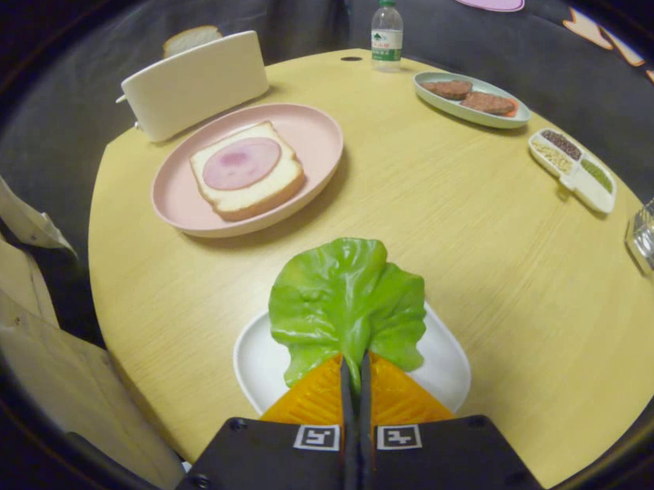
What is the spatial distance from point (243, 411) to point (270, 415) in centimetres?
10.1

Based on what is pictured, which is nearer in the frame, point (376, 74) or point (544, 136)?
point (544, 136)

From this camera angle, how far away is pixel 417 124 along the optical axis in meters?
0.301

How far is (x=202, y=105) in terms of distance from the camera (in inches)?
12.20

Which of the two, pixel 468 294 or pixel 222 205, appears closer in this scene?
pixel 468 294

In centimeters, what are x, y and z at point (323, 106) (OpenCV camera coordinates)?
(-1.3, -24.7, 34.7)

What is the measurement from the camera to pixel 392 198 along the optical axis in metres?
0.234

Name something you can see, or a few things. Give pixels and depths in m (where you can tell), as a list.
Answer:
- lettuce leaf (347,299)
- pink plate (315,134): 0.266 m
- white toaster (195,83)

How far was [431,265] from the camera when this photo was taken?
0.196 metres

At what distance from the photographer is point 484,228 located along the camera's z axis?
0.209m

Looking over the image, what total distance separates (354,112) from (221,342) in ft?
1.188

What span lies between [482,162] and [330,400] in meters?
0.312

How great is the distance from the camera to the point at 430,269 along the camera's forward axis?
7.63 inches

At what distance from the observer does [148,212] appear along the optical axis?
0.256 metres

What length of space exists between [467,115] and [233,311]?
0.379 m

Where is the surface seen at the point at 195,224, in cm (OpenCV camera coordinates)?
(-12.7, -2.4, 22.4)

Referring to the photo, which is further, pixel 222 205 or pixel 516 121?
pixel 516 121

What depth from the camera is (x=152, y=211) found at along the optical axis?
25.6 centimetres
